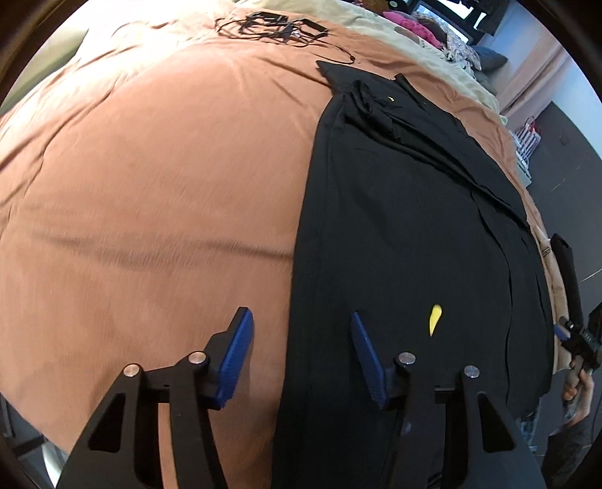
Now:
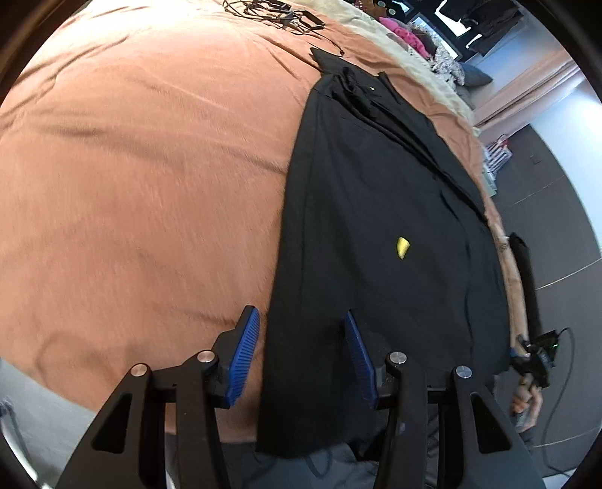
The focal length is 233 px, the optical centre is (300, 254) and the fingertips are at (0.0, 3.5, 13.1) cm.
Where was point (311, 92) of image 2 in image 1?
[319, 123]
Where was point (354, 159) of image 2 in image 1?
[376, 209]
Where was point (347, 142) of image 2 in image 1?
[366, 189]
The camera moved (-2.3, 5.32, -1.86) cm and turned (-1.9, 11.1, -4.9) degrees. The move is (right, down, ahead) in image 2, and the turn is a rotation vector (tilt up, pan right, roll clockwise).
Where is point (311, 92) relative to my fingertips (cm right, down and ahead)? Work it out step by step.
Match in image 1: (319, 123)
Lens distortion: significant, but it mostly cancels in the depth
Without the rotation = (319, 123) rotated by (1.9, -11.1, 4.9) degrees = (285, 113)
Shift in x = 285 − 311 = -26 px
Pixels from centre = 285 − 300 = -15 px
Depth = (focal length × move right − pixels from centre × move ahead) ÷ shift = (233 × (-2.3) − (-15) × (-1.86)) ÷ (-26) = (-535.9 − 27.9) ÷ (-26) = -563.8 ÷ (-26) = 21.7 cm
Right of the camera ≈ 1.3 cm
Down from the camera ≈ -18.4 cm
From the fingertips = (right, down, depth) − fingertips = (1.3, -18.4, 21.7) − (0.0, 3.5, 13.1) = (1.3, -21.9, 8.6) cm
Would the fingertips close on that exact spot? no
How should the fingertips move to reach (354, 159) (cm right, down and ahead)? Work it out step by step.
Match in image 1: (376, 209)
Lens distortion: too large to triangulate
Estimated depth ≈ 20.5 cm
Right of the camera ≈ 5.2 cm
Down from the camera ≈ -9.1 cm
From the fingertips = (right, down, depth) − fingertips = (5.2, -9.1, 20.5) − (0.0, 3.5, 13.1) = (5.2, -12.6, 7.4) cm
Would the fingertips close on that exact spot? no
